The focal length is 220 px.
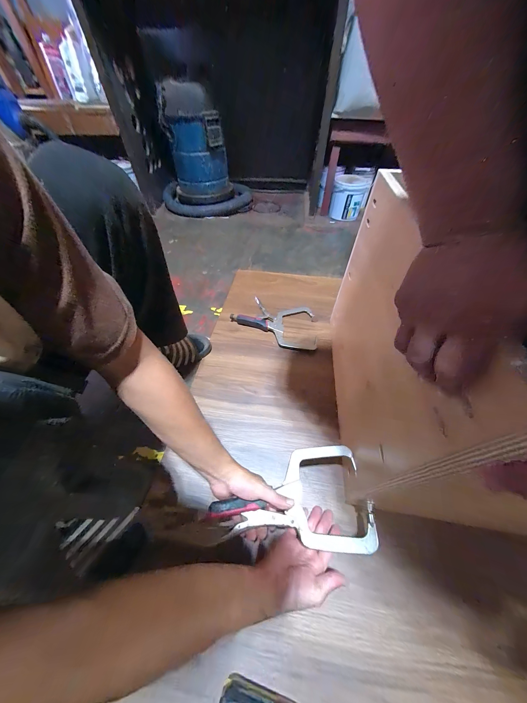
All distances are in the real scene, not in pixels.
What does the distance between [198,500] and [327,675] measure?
318mm

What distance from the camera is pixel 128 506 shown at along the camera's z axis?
0.445 m

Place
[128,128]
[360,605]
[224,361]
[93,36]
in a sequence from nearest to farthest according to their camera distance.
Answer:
[360,605], [224,361], [93,36], [128,128]

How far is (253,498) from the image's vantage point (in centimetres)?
36.7

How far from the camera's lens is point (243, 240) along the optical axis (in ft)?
4.051

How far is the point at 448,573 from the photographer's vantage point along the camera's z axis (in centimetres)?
39.6

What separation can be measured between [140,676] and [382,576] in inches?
14.91

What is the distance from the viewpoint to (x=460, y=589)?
0.385 meters

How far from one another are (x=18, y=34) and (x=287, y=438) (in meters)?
2.694

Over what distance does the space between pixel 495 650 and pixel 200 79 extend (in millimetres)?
2097

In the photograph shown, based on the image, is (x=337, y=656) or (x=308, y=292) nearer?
(x=337, y=656)

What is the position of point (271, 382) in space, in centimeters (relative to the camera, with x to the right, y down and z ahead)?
(2.4, 8.8, 63.6)

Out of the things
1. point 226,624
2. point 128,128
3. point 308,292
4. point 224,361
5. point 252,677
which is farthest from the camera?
point 128,128

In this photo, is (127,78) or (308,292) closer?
(308,292)

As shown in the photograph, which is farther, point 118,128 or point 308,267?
point 118,128

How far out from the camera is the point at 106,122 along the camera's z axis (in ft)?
4.456

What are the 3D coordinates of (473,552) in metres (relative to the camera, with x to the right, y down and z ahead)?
(0.392, 0.374, 0.413)

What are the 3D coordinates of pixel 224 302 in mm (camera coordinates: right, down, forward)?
(-149, -190, 856)

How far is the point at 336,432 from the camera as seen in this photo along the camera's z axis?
21.18 inches

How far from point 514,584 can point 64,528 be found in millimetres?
806

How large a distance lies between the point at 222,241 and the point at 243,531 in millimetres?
1277

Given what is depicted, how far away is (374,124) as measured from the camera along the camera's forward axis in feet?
3.545

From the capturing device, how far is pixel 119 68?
1.195 meters
